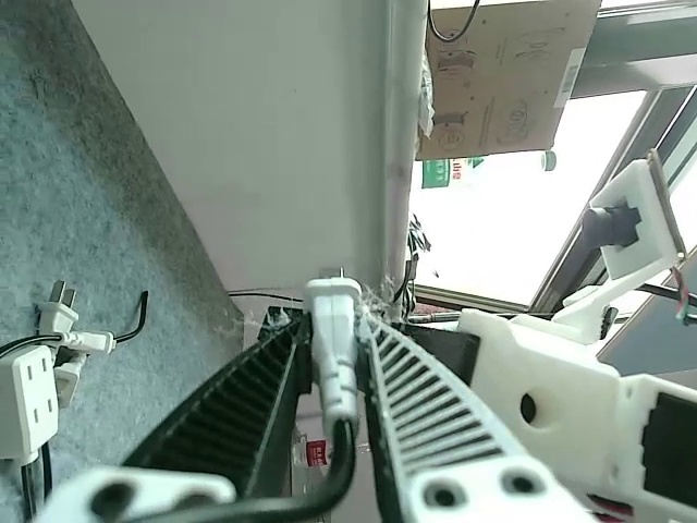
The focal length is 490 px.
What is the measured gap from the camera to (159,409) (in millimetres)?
430

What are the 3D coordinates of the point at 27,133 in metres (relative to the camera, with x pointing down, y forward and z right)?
(-0.076, 0.292, -0.190)

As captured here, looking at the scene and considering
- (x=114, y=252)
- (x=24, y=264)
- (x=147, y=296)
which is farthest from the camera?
(x=147, y=296)

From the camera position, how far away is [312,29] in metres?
0.428

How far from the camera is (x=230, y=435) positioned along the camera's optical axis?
8.9 cm

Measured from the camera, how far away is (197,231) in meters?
0.632

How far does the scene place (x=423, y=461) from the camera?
8.1 cm

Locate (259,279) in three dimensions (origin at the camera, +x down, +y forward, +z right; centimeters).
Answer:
(2.6, 73.3, -13.3)

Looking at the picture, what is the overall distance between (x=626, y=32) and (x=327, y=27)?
86.8 centimetres

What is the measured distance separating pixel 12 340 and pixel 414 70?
1.229 feet

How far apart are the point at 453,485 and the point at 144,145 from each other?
18.84 inches

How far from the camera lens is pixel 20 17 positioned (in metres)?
0.295

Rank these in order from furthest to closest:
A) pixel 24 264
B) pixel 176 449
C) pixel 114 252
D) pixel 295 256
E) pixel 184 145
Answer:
pixel 295 256, pixel 184 145, pixel 114 252, pixel 24 264, pixel 176 449

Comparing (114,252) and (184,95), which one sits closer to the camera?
(114,252)

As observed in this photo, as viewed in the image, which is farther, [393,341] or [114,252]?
[114,252]

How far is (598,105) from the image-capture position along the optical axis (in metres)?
1.358

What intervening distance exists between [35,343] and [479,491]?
278mm

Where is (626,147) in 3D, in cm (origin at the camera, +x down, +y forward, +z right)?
(-32.5, 140.2, 78.9)

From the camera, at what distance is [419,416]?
0.300ft

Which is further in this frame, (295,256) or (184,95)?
(295,256)

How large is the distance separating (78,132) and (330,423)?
335 millimetres

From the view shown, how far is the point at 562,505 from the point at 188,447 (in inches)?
2.34

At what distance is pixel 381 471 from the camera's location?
0.085 meters
